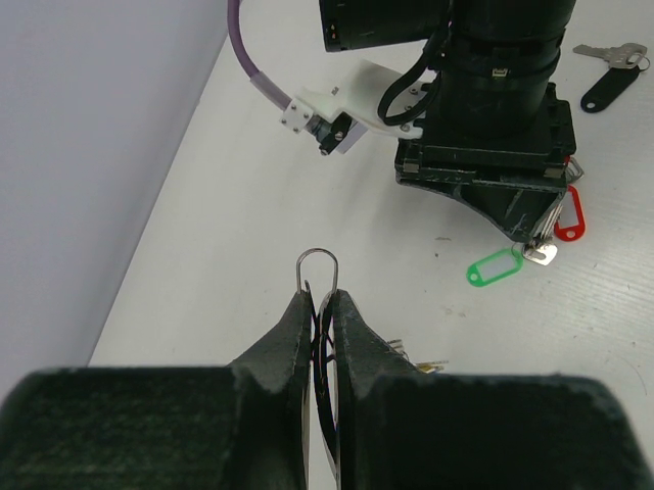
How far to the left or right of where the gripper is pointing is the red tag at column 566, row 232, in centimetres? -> 19.3 cm to the right, more or less.
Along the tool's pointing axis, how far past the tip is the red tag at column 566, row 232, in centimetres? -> 13.8 cm.
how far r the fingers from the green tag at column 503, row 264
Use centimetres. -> It measures 24.8 cm.
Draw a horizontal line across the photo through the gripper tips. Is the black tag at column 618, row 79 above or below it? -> The black tag at column 618, row 79 appears above the gripper tips in the photo.
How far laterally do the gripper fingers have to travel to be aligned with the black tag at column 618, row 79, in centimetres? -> Something like 23.7 cm to the right.
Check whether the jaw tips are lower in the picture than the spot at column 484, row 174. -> Yes.
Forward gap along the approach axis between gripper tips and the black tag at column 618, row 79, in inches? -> Roughly 9.4 in ahead of the tips.
